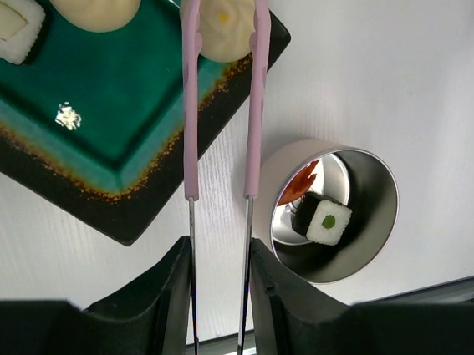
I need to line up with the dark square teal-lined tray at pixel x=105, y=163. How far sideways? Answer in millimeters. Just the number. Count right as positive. -92
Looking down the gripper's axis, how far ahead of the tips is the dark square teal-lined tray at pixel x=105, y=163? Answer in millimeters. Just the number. 104
